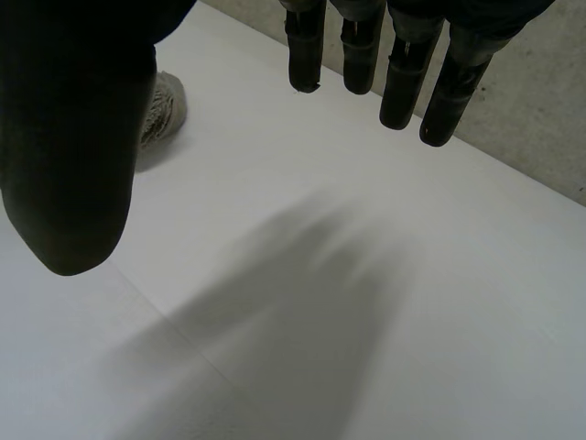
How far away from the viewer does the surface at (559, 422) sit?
About 250 millimeters
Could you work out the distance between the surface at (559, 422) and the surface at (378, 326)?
About 137 millimeters
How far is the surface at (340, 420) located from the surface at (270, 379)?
About 49 millimeters
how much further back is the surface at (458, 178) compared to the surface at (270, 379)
About 234 millimeters
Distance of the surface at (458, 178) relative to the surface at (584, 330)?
About 213 millimeters
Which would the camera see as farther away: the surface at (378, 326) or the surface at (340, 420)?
The surface at (378, 326)
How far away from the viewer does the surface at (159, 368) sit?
About 216 millimeters
